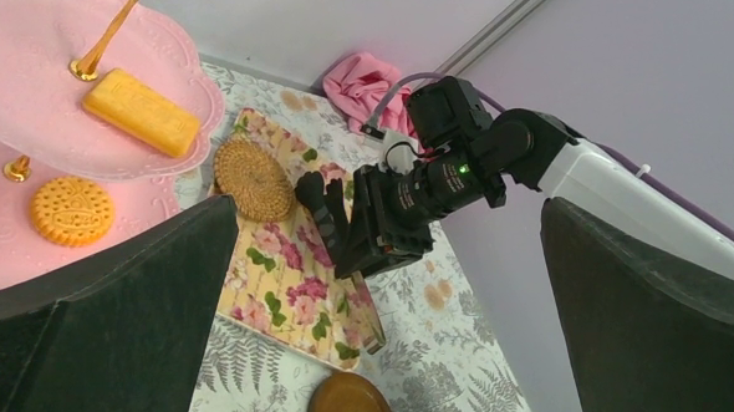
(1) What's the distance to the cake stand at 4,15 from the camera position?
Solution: 27.1 centimeters, roughly.
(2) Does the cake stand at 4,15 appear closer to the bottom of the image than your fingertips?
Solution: No.
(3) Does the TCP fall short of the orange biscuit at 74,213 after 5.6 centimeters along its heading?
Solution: Yes
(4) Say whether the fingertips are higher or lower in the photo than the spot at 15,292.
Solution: In the photo, the fingertips appear higher than the spot at 15,292.
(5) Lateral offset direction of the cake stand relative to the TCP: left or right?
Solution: Left!
